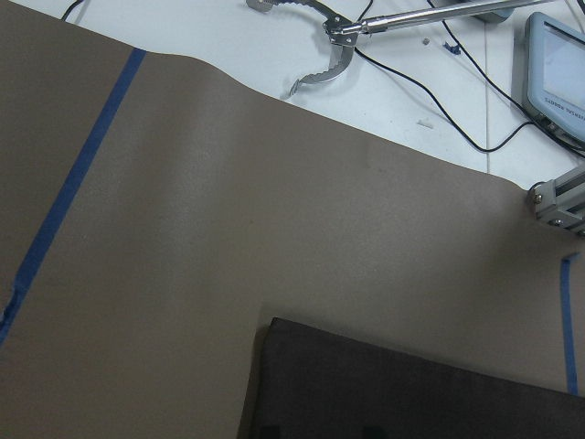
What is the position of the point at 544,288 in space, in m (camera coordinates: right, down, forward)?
(0.215, 0.057, 0.362)

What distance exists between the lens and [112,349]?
0.25m

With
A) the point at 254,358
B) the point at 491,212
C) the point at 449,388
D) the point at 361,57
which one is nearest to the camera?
the point at 254,358

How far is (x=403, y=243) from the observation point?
33.9 centimetres

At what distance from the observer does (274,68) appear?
1.674 feet

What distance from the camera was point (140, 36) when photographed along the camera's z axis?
0.47 metres

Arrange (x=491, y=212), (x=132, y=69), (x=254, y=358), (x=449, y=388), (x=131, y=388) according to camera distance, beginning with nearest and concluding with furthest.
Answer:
(x=131, y=388), (x=254, y=358), (x=449, y=388), (x=132, y=69), (x=491, y=212)

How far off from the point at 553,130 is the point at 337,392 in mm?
523

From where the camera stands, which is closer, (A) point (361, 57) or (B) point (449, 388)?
(B) point (449, 388)

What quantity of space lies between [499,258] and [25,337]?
1.150 feet

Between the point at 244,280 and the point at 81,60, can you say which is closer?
the point at 244,280

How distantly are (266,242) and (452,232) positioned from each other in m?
0.16

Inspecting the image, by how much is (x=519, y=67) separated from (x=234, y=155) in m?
0.54

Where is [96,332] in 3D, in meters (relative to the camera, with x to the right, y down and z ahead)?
(-0.116, 0.065, 0.252)

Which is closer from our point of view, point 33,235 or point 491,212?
point 33,235

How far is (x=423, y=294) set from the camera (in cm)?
32.7

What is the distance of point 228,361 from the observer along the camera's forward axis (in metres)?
0.27

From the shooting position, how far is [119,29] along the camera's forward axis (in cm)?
46.7

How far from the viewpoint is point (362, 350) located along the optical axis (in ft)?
0.97

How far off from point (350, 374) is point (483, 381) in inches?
4.13

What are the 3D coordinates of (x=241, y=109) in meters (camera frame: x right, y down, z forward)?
(-0.041, -0.091, 0.343)

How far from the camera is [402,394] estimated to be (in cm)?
29.1

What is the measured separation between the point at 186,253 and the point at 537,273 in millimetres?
295
